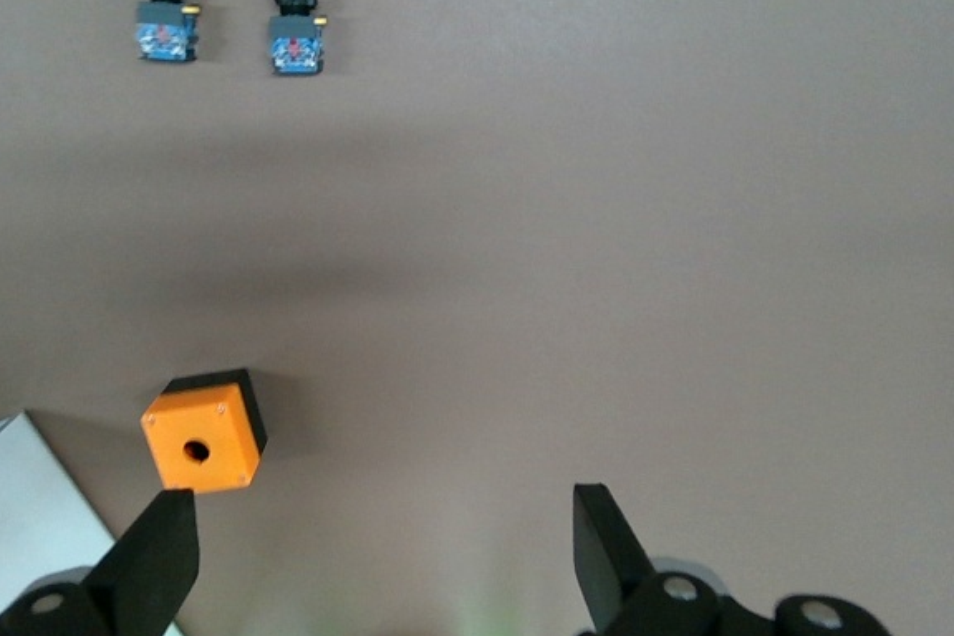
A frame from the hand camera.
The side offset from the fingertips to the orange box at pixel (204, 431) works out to 16.7 centimeters left.
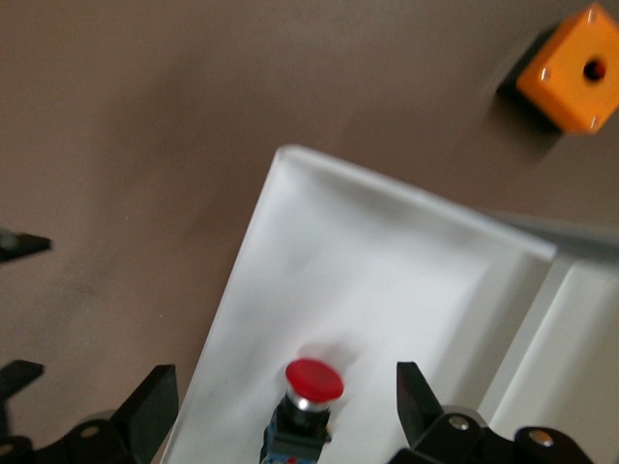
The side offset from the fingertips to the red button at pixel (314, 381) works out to 1.4 centimeters right.
